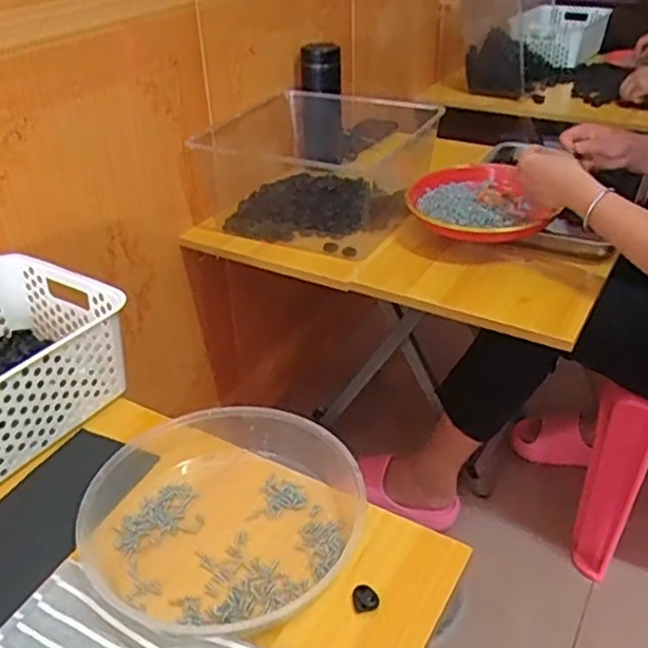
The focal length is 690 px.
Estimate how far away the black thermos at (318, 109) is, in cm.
121.5
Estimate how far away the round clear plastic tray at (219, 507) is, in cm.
58.0
